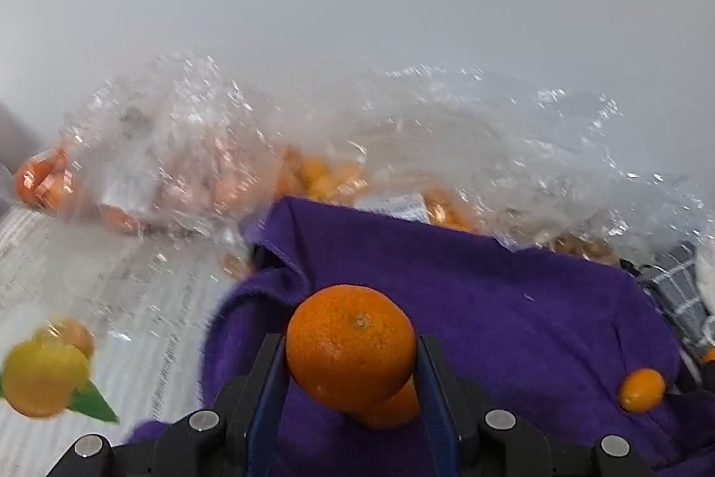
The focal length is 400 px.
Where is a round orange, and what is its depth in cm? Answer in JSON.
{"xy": [348, 336], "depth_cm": 10.7}
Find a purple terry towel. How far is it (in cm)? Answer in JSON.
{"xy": [548, 331], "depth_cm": 26.7}
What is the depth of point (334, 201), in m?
0.29
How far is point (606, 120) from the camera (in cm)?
30.1
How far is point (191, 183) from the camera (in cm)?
24.7
